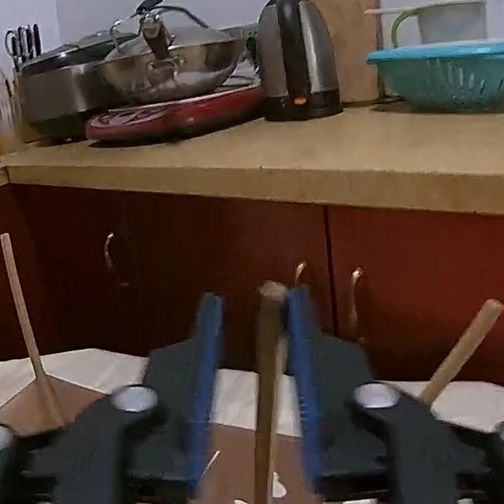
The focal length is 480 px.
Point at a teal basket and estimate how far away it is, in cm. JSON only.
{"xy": [435, 77], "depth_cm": 69.2}
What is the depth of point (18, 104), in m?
1.102
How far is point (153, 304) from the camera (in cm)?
75.9
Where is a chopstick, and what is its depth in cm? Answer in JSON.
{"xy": [47, 395], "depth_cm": 25.6}
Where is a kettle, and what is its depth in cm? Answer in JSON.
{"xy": [293, 38], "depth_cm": 78.8}
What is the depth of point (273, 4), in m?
0.816
